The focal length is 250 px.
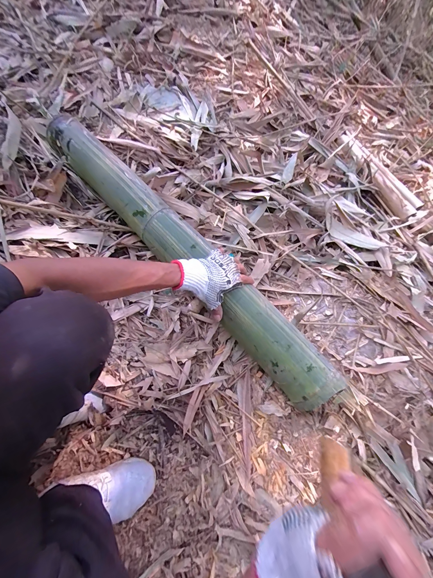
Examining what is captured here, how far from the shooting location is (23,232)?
61.1cm

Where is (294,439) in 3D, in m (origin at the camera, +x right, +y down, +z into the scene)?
(0.170, 0.326, 0.535)

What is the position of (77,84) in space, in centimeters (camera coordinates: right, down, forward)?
(-47.6, -70.2, 84.7)

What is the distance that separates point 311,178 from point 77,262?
2.609ft

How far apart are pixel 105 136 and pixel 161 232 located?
0.486 metres

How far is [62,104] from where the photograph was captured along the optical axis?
2.738 feet

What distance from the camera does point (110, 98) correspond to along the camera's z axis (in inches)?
33.55

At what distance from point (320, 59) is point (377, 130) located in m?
0.455

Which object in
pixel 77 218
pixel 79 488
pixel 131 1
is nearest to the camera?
pixel 79 488

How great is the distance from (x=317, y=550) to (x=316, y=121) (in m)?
1.122

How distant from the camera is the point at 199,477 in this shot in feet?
1.703

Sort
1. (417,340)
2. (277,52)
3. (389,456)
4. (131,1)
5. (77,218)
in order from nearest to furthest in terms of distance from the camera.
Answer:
1. (389,456)
2. (417,340)
3. (77,218)
4. (277,52)
5. (131,1)

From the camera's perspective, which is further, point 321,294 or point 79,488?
point 321,294

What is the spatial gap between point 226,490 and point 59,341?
492mm

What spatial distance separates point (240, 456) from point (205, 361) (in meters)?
0.214

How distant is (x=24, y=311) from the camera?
23.2 centimetres

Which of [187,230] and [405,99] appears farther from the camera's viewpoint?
[405,99]

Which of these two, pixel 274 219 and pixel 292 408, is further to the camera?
pixel 274 219

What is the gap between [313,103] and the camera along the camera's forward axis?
3.390ft

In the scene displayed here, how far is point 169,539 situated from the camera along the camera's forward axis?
48.2cm

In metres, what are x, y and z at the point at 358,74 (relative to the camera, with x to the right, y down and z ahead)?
(0.617, -0.927, 1.070)

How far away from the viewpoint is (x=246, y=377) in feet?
1.936

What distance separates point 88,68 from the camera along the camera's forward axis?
2.978 feet
